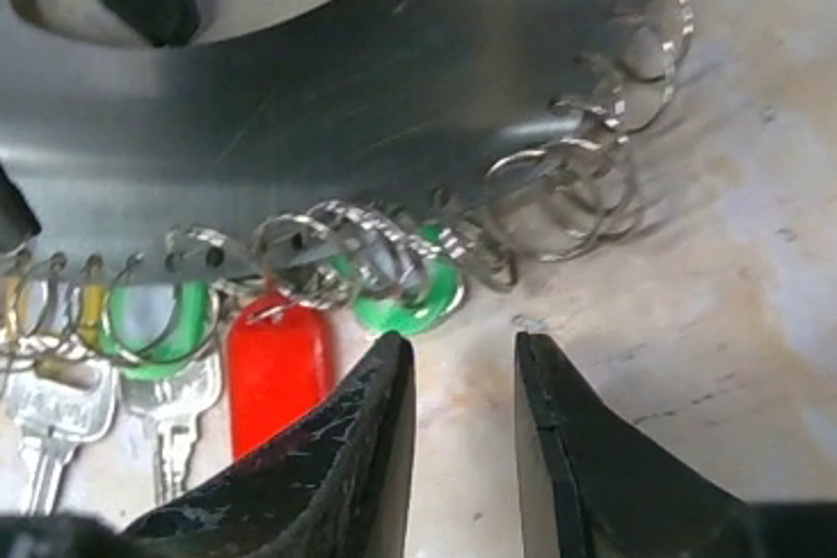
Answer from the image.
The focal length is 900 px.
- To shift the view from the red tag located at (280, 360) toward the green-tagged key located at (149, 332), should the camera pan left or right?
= left
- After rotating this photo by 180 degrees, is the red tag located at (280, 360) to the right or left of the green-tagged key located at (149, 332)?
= left
